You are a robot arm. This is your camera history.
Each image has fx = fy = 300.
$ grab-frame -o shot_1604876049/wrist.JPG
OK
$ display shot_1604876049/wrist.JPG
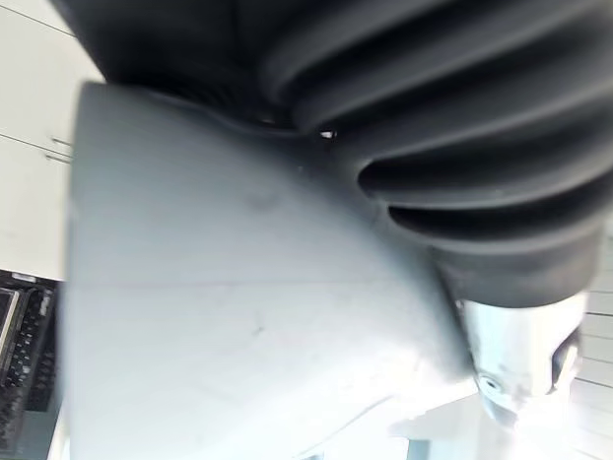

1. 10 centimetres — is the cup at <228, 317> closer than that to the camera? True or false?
True.
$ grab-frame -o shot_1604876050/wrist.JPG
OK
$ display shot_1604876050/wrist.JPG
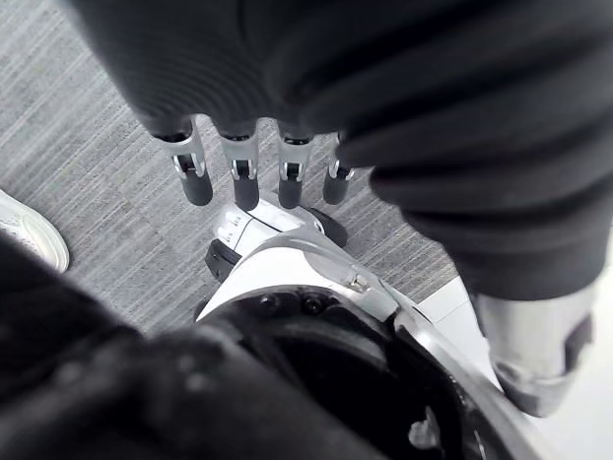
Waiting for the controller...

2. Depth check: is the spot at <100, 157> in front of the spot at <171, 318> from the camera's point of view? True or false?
True.
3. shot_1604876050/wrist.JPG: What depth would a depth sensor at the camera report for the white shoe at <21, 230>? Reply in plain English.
About 58.7 centimetres.
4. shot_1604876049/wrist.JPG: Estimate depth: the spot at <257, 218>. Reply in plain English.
Approximately 6.5 centimetres.
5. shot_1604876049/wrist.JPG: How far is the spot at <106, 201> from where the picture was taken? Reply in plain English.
5.7 centimetres.
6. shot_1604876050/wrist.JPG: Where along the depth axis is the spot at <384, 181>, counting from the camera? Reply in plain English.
Its depth is about 7.5 centimetres.
